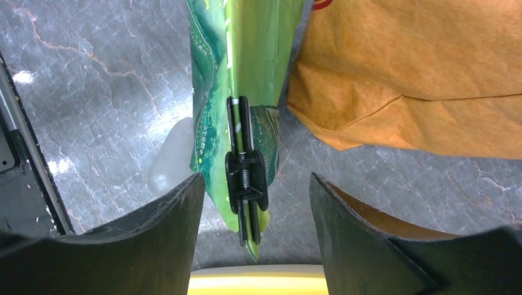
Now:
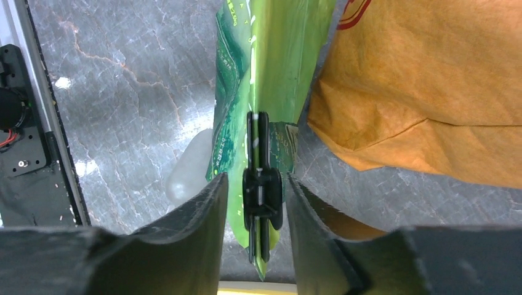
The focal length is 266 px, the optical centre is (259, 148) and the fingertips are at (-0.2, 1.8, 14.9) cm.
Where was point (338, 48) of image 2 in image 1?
[313, 28]
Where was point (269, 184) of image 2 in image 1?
[253, 166]
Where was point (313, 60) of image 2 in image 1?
[289, 42]
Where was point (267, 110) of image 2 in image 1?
[246, 95]
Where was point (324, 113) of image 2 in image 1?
[303, 95]
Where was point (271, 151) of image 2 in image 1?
[254, 135]
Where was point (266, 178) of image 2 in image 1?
[250, 161]
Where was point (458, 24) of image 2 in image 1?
[429, 0]
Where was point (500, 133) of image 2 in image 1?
[468, 106]
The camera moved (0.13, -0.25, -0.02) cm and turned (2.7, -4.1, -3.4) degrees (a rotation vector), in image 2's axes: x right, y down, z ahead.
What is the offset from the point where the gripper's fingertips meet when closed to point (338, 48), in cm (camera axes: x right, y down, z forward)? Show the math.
Match in image 1: (313, 28)
Lens distortion: small
Corrected for the turn = (313, 28) rotated by (-2.7, 4.1, 3.4) degrees = (339, 45)
Disparity in y = 45 - 48 = -3 px, too small to triangulate
Depth by eye ≈ 25.4 cm
Right of the camera = (x - centre x) * depth / focal length = (338 - 259) * 25.4 / 266 = 7.5 cm
Down from the camera = (y - centre y) * depth / focal length = (48 - 148) * 25.4 / 266 = -9.5 cm
Offset = (right, down, depth) - fingertips = (7.5, -9.5, 25.4) - (-0.2, 1.8, 14.9) = (7.7, -11.3, 10.5) cm
Would the fingertips close on that exact spot? no
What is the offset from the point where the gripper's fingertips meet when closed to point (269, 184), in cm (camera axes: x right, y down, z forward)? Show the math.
Match in image 1: (253, 166)
Lens distortion: small
Corrected for the turn = (253, 166) rotated by (-2.7, 4.1, 3.4) degrees = (271, 179)
Disparity in y = 179 - 184 = -5 px, too small to triangulate
Depth by eye ≈ 15.9 cm
Right of the camera = (x - centre x) * depth / focal length = (269 - 259) * 15.9 / 266 = 0.6 cm
Down from the camera = (y - centre y) * depth / focal length = (184 - 148) * 15.9 / 266 = 2.2 cm
Offset = (right, down, depth) - fingertips = (0.6, 2.2, 15.9) - (-0.2, 1.8, 14.9) = (0.8, 0.4, 1.0) cm
Would the fingertips close on that exact spot? maybe
